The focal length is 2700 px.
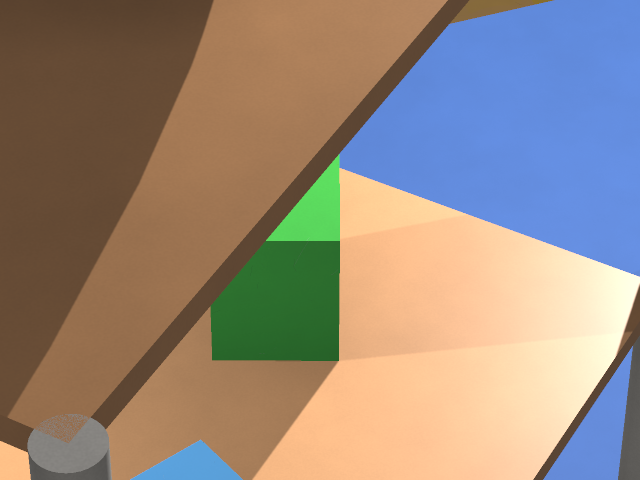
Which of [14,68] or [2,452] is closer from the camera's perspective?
[14,68]

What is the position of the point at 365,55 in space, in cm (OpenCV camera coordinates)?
(1.2, -5.0, 73.3)

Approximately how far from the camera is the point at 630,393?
1.115m

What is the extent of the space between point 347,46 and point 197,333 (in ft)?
1.109

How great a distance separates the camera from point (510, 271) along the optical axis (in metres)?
1.084

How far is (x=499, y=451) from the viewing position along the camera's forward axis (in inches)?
39.79

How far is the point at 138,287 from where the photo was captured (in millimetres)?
665

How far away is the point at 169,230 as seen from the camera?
68.0 centimetres

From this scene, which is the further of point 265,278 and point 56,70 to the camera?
point 265,278

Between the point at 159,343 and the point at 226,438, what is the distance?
365mm

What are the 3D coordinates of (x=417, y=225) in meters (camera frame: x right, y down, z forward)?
(0.040, -0.006, 1.104)

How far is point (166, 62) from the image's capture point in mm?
731

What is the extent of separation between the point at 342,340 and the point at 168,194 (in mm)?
370

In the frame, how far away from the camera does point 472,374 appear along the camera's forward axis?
1041mm

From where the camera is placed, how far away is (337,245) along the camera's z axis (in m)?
1.005

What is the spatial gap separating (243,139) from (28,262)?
7.1 cm

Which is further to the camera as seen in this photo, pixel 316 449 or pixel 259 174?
pixel 316 449

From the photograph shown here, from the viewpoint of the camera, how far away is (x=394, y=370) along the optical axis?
1.042 metres

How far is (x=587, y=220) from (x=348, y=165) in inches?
5.69

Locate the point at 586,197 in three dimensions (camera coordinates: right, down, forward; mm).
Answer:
(154, -25, 1559)

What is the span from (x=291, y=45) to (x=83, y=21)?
0.191ft
